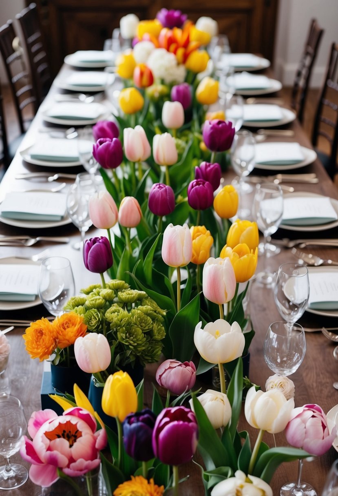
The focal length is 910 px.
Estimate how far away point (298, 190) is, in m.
2.283
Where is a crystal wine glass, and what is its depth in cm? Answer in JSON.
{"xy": [292, 291], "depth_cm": 165.4}
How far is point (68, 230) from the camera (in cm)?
209.1
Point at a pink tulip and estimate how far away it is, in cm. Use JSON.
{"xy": [61, 444], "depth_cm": 130.4}
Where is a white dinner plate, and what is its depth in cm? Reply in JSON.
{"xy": [290, 167], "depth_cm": 240.3}
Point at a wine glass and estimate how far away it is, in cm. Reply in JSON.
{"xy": [268, 220], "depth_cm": 196.5}
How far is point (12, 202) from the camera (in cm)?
213.9
